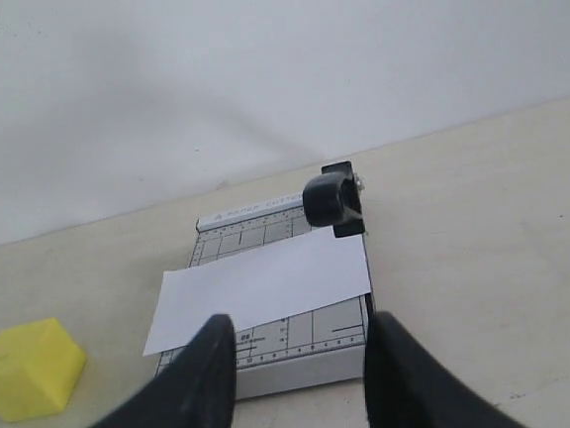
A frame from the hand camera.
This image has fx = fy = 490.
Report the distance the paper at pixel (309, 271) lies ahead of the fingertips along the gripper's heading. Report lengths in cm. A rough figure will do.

That'd be 29 cm.

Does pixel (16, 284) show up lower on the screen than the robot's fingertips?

No.

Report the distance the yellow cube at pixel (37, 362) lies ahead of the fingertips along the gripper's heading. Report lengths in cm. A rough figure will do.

That'd be 27 cm.

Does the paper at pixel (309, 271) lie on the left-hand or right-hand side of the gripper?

It's right for the paper at pixel (309, 271).

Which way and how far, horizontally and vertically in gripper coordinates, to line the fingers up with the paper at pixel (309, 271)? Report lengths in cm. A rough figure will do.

It's 1 cm right and 13 cm down.

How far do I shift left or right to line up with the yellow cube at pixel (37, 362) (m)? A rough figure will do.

It comes to 0.23 m left.

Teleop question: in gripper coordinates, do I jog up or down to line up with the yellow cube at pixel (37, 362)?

Move down.

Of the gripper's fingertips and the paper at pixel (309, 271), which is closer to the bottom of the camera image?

The gripper's fingertips are nearer the bottom of the camera image than the paper at pixel (309, 271).

